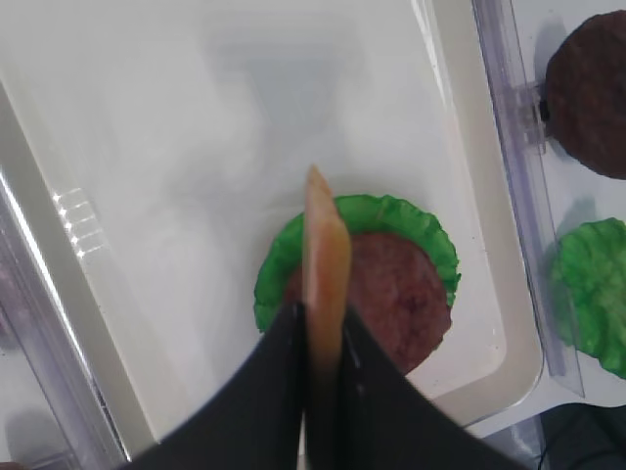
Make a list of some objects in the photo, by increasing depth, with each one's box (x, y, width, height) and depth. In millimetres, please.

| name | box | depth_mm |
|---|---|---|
| brown burger patty | [284, 232, 167, 142] | 247 |
| brown burger patty | [546, 11, 80, 168] | 260 |
| white plastic tray | [0, 0, 542, 439] | 261 |
| green lettuce leaf | [254, 195, 207, 137] | 263 |
| clear plastic container | [0, 172, 126, 298] | 273 |
| green lettuce leaf | [553, 218, 73, 161] | 306 |

